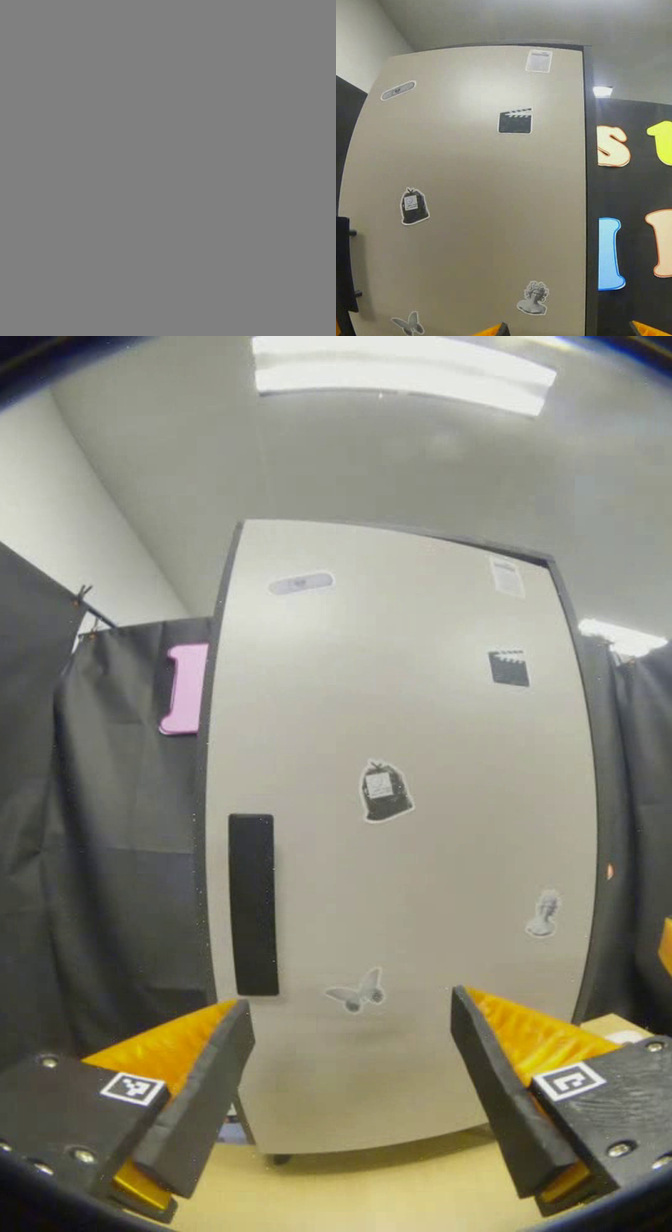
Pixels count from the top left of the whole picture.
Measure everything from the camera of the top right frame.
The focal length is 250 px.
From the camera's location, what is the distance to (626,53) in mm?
950

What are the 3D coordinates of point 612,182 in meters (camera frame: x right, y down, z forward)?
(0.429, 0.056, 0.917)

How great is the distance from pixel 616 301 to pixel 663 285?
0.632ft

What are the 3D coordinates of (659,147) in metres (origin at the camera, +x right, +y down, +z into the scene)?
(0.686, -0.136, 0.963)

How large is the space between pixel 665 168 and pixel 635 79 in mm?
569

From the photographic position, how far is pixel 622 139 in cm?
102.4

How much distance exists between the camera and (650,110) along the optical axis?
1.087 metres

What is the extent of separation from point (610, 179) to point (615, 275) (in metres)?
0.435

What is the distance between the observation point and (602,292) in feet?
2.290

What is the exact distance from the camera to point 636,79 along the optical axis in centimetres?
108.8

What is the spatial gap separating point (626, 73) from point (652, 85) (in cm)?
17.0

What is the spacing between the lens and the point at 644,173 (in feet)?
2.988

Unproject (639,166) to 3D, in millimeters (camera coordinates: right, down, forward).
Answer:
(560, -24, 930)

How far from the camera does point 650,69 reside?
3.245 feet

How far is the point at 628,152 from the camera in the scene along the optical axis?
3.209 ft

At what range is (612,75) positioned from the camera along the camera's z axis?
3.657 ft
